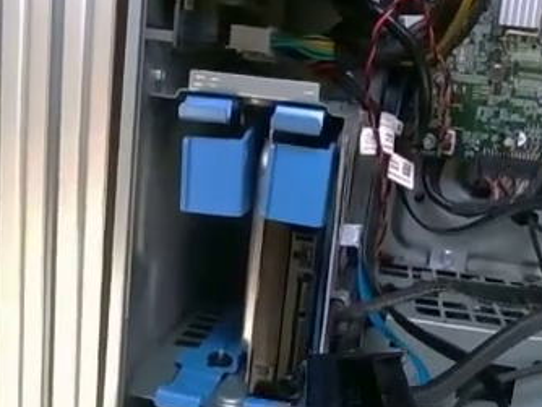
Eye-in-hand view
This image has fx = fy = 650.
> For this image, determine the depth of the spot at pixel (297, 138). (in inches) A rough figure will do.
8 inches or so.
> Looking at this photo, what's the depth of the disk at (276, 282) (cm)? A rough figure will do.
Depth: 23 centimetres.
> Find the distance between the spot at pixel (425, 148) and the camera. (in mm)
About 335 millimetres.
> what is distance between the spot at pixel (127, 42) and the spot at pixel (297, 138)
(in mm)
Just about 62 millimetres.
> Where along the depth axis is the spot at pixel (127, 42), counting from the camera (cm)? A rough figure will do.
Estimated at 20 centimetres.
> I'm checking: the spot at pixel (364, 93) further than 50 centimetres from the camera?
no
